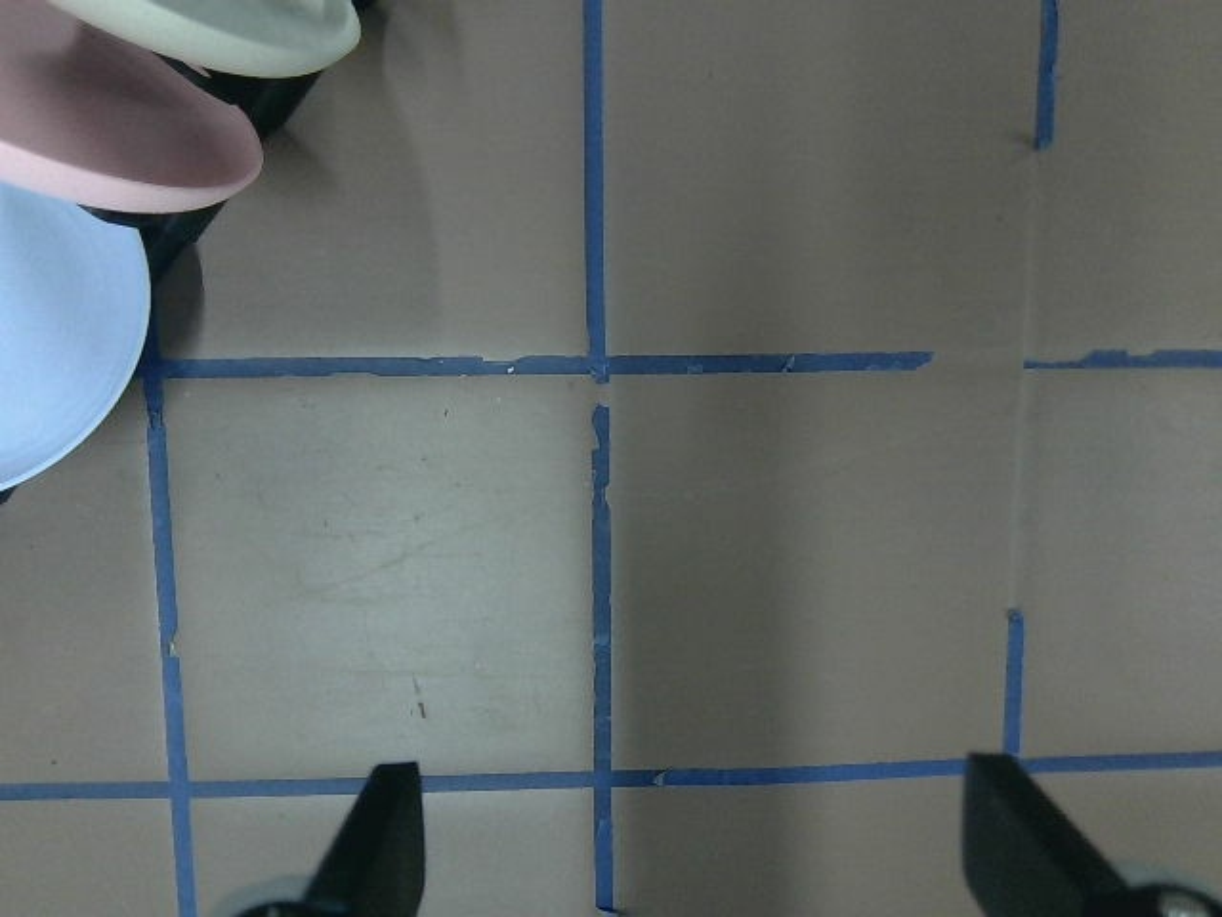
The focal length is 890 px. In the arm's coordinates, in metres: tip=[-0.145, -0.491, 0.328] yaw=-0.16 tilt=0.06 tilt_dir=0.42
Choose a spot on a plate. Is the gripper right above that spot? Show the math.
Plate: pixel (73, 272)
Going straight down, the gripper lands at: (614, 515)
Error right in the picture: about -0.274 m
Error up in the picture: about 0.136 m
Picture right, in the arm's axes = (cos(yaw), sin(yaw)) = (cos(-0.16), sin(-0.16)) = (0.987, -0.159)
Picture up, in the arm's axes = (-sin(yaw), cos(yaw)) = (0.159, 0.987)
Move = error right * picture right + error up * picture up = -0.274 * (0.987, -0.159) + 0.136 * (0.159, 0.987) = (-0.249, 0.178) m
Goal = tip + move = (-0.145, -0.491) + (-0.249, 0.178) = (-0.394, -0.313) m
Length of the move = sqrt((-0.249)^2 + 0.178^2) = 0.306 m
Lined up (within 0.02 m)? 0.306 >= 0.02, so no
